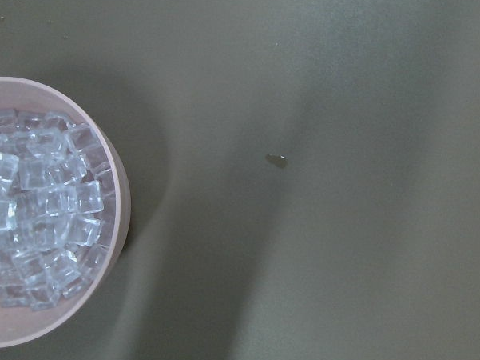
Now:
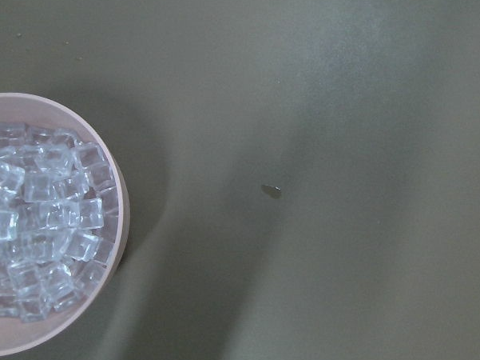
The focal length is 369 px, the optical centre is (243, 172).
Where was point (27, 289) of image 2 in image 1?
[34, 277]
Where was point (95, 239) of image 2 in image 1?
[97, 223]
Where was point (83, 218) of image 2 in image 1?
[82, 202]
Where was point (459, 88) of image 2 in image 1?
[473, 34]
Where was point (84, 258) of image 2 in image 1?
[87, 242]
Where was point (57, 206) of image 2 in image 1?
[55, 192]
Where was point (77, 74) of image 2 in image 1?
[65, 54]
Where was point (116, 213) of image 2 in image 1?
[114, 194]
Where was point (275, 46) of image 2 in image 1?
[271, 5]
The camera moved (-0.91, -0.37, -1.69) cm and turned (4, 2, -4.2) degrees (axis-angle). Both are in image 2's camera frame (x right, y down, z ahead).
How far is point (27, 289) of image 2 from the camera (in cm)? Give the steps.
In image 1: (34, 277)
Lens distortion: small
With the camera's turn undone = (34, 277) rotated by (-4, -2, 4.2) degrees = (3, 291)
Parallax in x = 3 - 27 = -24 px
Pixels from centre = 3 - 243 = -240 px
Depth = (focal length * move right - pixels from centre * move ahead) / parallax = (369 * (-0.91) - (-240) * (-1.69)) / (-24) = (-335.79 - 405.6) / (-24) = -741.39 / (-24) = 30.9 cm
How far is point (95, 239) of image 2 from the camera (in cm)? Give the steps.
In image 1: (97, 223)
Lens distortion: small
With the camera's turn undone = (97, 223) rotated by (-4, -2, 4.2) degrees = (76, 239)
Parallax in x = 76 - 95 = -19 px
Pixels from centre = 76 - 243 = -167 px
Depth = (focal length * move right - pixels from centre * move ahead) / parallax = (369 * (-0.91) - (-167) * (-1.69)) / (-19) = (-335.79 - 282.23) / (-19) = -618.02 / (-19) = 32.5 cm
